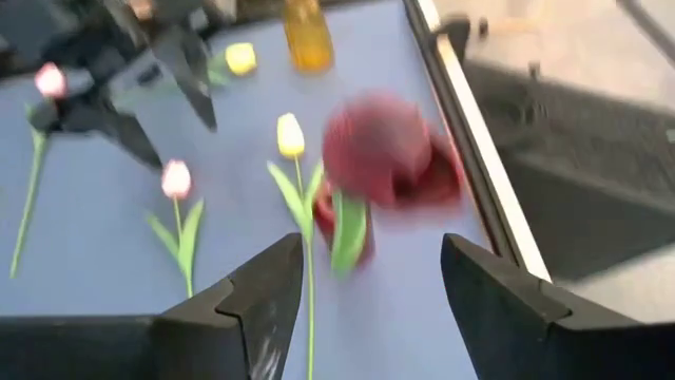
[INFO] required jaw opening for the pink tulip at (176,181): 34 millimeters.
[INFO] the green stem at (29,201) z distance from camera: 475 millimeters.
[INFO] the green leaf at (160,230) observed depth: 418 millimeters.
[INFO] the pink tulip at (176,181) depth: 431 millimeters.
